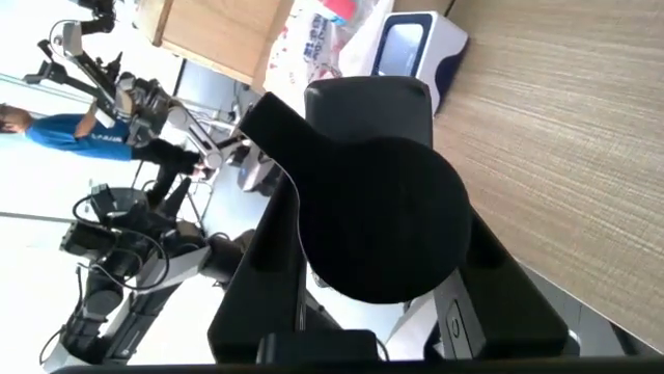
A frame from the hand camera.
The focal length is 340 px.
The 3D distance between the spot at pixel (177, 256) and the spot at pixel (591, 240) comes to 57.2 centimetres.
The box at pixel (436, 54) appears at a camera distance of 39.4 centimetres.
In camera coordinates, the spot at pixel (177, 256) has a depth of 58.2 centimetres.
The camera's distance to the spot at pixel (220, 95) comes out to 387.5 centimetres.
